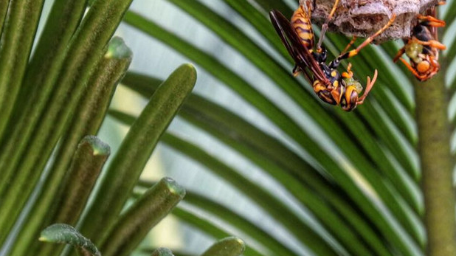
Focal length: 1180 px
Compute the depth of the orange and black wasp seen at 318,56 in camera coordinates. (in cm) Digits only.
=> 18.8
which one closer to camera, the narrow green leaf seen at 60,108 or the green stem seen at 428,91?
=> narrow green leaf
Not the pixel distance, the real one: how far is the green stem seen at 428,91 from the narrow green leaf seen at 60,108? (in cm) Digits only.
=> 6.4
